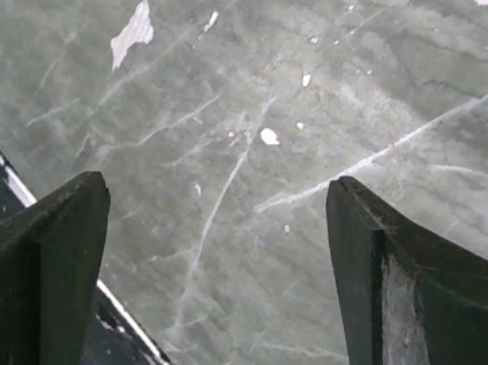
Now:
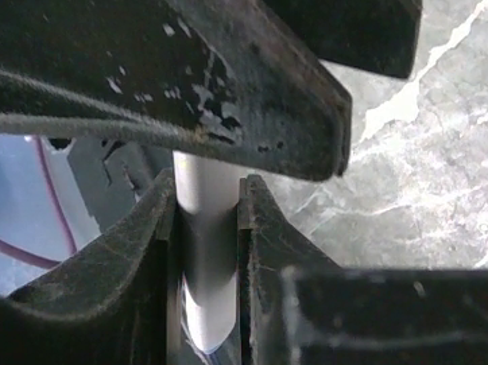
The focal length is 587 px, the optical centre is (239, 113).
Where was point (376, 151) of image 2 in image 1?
[128, 79]
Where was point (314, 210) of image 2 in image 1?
[91, 152]
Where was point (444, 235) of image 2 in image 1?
[200, 149]
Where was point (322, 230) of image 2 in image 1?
[103, 171]
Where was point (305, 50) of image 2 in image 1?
moved
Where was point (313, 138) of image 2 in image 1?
moved
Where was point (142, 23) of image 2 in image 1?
moved
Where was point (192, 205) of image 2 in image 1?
moved
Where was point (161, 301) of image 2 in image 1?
on the gripper
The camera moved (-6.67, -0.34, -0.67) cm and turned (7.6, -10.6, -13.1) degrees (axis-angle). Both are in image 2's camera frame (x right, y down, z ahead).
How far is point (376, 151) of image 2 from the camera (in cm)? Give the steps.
Same point in image 1: (128, 79)
Lens distortion: small
With the camera's turn undone = (128, 79) rotated by (-7.6, 10.6, 13.1) degrees = (239, 145)
Shift in x = 239 - 376 = -137 px
Pixels from centre = 239 - 239 = 0 px
Depth = (focal length * move right - pixels from centre * move ahead) / shift = (587 * (-6.67) - 0 * (-0.67)) / (-137) = (-3915.29 - 0) / (-137) = -3915.29 / (-137) = 28.6 cm
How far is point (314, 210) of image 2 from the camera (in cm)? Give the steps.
Same point in image 1: (91, 152)
Lens distortion: small
With the camera's turn undone = (91, 152) rotated by (-7.6, 10.6, 13.1) degrees = (187, 206)
Shift in x = 187 - 314 = -127 px
Pixels from centre = 187 - 239 = -52 px
Depth = (focal length * move right - pixels from centre * move ahead) / shift = (587 * (-6.67) - (-52) * (-0.67)) / (-127) = (-3915.29 - 34.84) / (-127) = -3950.13 / (-127) = 31.1 cm
